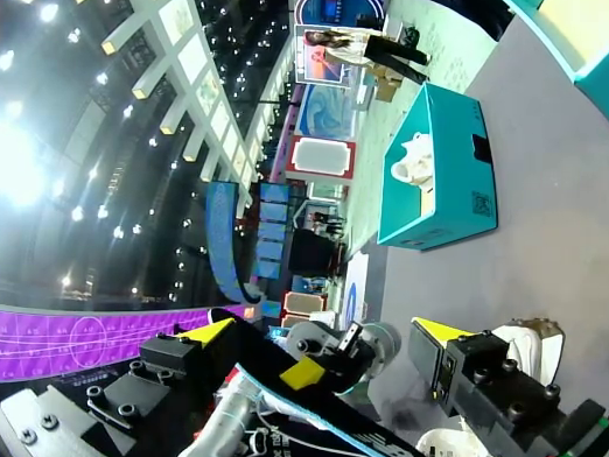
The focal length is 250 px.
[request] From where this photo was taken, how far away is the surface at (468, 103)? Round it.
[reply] 40 centimeters
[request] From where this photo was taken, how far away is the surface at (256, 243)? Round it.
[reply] 780 centimeters
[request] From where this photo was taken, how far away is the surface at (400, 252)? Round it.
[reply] 89 centimeters
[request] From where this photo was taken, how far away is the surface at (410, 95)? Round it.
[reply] 309 centimeters
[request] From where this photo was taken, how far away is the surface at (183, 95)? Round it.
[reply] 571 centimeters
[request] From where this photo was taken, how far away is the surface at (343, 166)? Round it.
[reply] 759 centimeters
